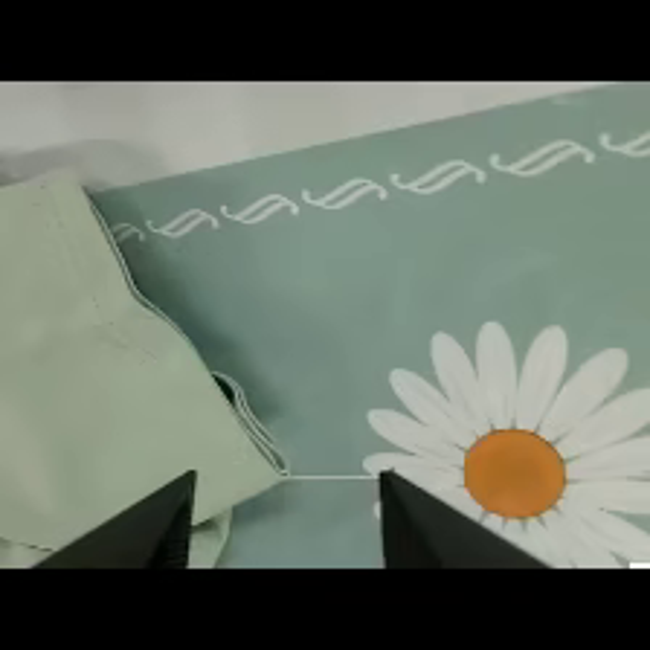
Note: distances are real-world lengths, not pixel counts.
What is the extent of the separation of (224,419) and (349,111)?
132 mm

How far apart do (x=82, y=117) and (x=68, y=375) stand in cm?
11.3

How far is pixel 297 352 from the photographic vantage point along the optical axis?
28.1 cm

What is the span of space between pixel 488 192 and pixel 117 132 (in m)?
0.154

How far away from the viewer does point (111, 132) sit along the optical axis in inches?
11.06

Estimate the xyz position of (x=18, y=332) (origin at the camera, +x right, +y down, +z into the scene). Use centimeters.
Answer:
(-12.1, -1.3, 30.6)

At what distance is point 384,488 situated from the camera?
18.7cm

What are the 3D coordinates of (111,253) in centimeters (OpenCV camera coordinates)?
(-7.4, -4.7, 28.9)

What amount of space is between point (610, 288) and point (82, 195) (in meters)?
0.217

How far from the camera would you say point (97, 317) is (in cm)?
29.4

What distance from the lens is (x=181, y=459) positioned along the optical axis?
29.2 centimetres

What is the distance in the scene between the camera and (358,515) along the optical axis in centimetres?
29.4

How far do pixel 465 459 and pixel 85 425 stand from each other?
6.62 inches

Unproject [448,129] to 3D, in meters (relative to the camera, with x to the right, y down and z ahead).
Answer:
(0.060, -0.083, 0.239)

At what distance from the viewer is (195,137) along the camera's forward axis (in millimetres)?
270

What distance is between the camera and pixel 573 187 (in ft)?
0.758

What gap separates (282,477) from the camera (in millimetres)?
284
